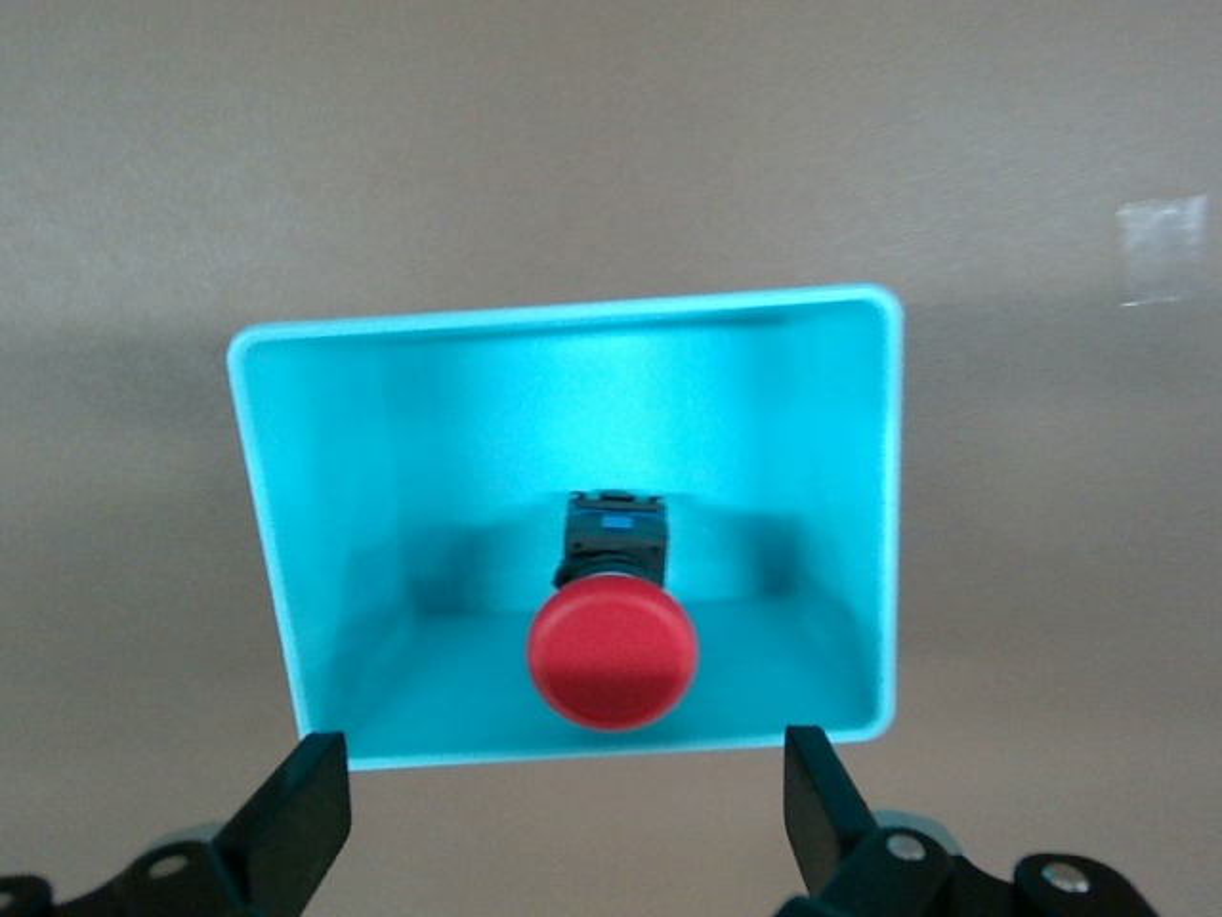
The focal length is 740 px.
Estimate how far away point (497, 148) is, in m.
0.212
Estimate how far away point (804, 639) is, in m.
0.222
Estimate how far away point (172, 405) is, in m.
0.229
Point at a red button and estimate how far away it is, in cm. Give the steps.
Pixel: (613, 640)
Opposite edges: (554, 595), (669, 709)
Size in pixels = sqrt((669 - 554)^2 + (709 - 595)^2) = 162 px
Physical size ≈ 3.8 cm
Distance = focal length * physical size / size in pixels = 740 * 3.8 / 162 = 17.4 cm
